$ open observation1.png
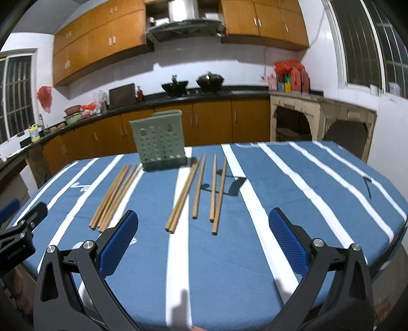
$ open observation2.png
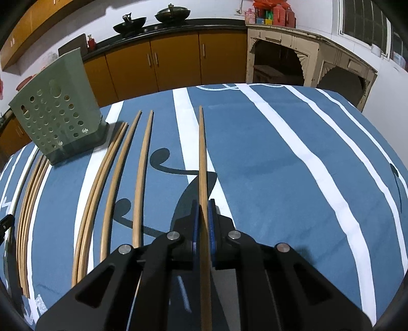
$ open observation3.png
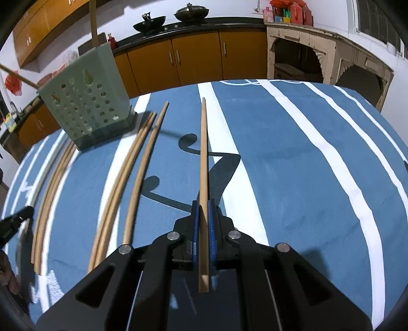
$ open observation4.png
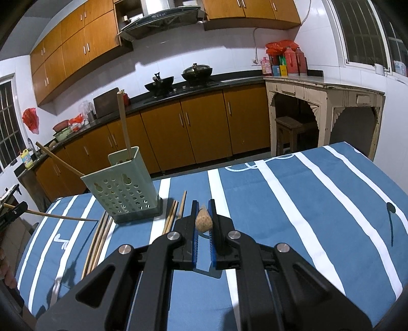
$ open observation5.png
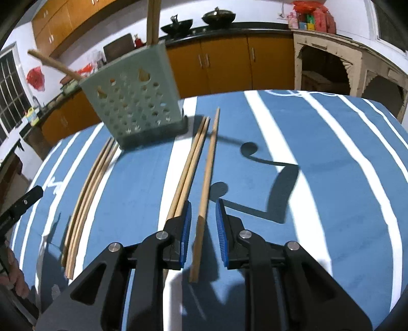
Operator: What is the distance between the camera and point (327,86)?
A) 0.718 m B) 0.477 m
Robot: A
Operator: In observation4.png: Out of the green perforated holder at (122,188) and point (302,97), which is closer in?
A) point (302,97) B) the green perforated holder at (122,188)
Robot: B
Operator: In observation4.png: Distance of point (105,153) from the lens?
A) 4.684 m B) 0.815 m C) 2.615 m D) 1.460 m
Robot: D
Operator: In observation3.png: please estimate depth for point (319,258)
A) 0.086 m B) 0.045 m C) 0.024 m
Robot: A
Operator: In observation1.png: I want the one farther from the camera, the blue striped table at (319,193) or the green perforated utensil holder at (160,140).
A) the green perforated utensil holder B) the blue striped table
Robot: A
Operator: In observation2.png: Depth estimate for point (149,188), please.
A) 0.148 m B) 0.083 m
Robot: A
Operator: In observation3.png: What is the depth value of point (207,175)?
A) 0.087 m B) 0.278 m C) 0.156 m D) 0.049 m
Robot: C
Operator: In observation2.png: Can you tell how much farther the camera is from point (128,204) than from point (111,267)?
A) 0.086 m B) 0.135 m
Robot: A
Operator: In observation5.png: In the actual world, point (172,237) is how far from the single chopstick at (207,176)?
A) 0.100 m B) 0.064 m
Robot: A
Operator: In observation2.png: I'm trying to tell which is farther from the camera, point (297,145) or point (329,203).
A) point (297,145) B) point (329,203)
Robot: A
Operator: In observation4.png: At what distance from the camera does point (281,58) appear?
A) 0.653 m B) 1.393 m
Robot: B
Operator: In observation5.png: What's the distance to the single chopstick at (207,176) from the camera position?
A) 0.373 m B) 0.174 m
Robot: B
